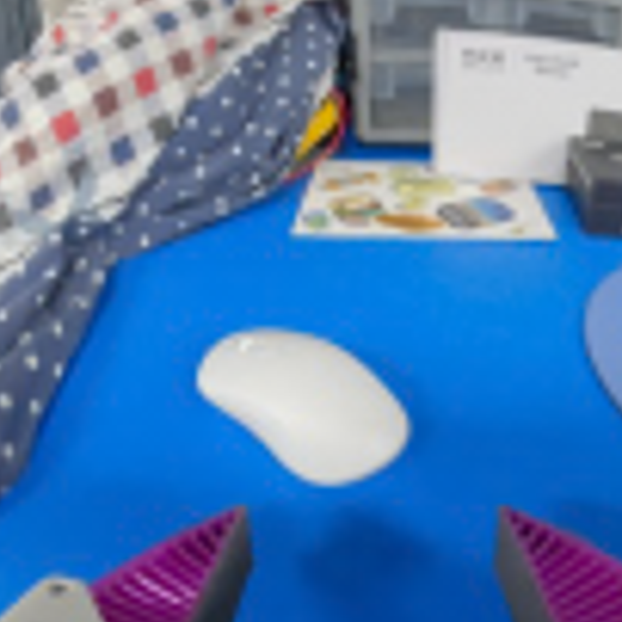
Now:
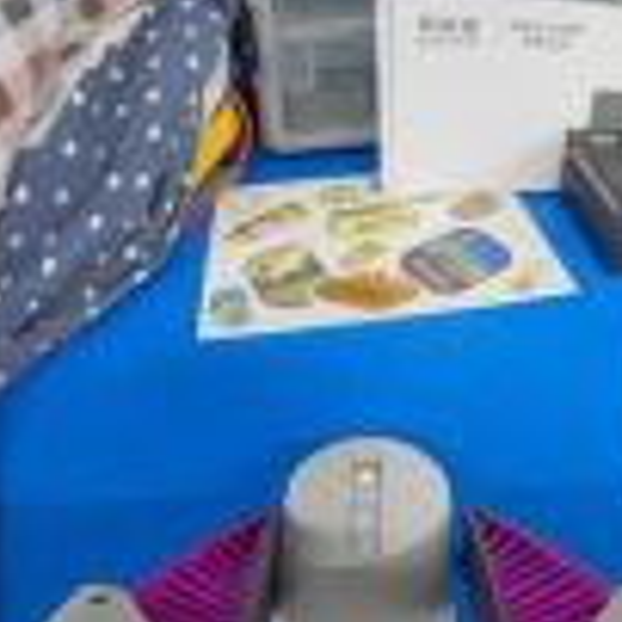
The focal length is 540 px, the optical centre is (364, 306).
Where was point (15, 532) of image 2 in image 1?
[139, 320]
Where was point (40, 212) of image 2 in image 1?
[199, 137]
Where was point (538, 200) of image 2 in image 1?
[549, 190]
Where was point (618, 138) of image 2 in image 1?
[606, 144]
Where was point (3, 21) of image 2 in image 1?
[189, 13]
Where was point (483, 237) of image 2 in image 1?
[498, 203]
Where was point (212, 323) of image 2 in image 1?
[302, 225]
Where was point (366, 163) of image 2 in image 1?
[424, 154]
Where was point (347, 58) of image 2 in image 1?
[417, 79]
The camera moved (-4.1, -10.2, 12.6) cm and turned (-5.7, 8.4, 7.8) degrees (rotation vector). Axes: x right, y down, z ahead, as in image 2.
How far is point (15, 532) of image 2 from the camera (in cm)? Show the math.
In image 1: (139, 320)
Lens distortion: too large to triangulate
Estimated depth ≈ 18.9 cm
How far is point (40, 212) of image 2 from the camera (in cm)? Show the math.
In image 1: (199, 137)
Lens distortion: too large to triangulate
Estimated depth ≈ 23.8 cm
